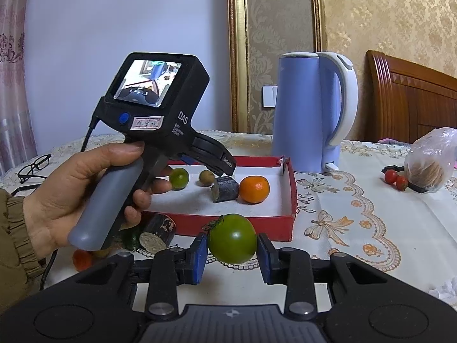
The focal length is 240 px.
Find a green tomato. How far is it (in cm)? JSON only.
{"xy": [180, 177], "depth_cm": 37.8}
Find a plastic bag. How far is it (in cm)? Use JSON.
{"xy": [430, 159], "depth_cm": 30.5}
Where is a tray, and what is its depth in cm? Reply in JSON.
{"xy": [190, 206], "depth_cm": 34.4}
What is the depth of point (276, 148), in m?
0.485
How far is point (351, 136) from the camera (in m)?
1.015
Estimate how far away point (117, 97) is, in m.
0.180
